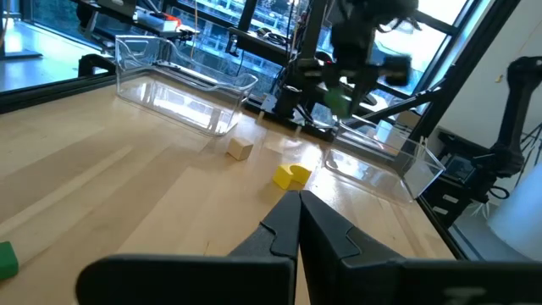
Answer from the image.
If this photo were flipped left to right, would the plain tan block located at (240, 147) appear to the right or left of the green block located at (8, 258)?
left
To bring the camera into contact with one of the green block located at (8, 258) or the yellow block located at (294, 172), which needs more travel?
the yellow block
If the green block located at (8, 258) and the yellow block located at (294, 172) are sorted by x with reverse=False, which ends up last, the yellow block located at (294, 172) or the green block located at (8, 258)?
the yellow block
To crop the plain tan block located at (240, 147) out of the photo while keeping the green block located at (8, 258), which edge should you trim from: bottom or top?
top
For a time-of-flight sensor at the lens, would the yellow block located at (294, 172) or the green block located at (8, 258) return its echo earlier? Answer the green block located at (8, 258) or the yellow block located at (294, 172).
the green block
